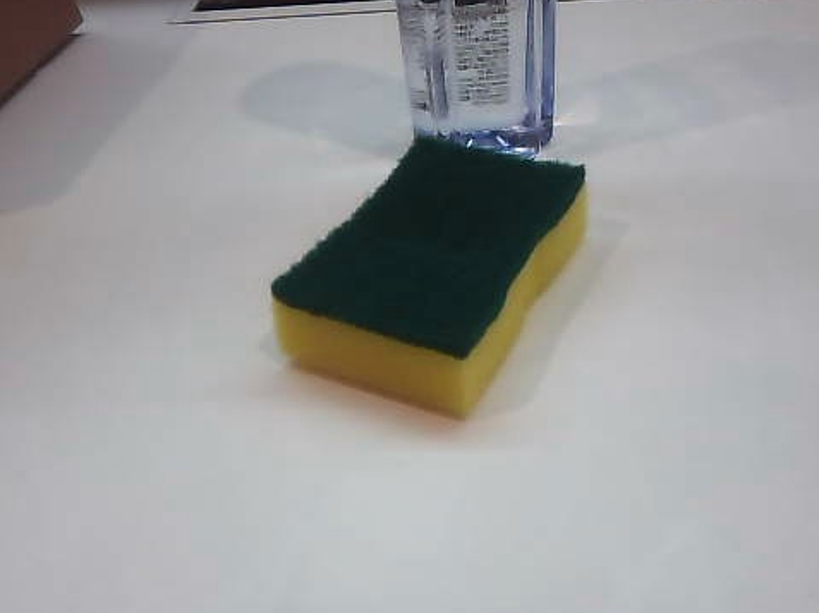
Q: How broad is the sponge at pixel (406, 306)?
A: 70 mm
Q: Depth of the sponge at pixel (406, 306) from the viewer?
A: 235 mm
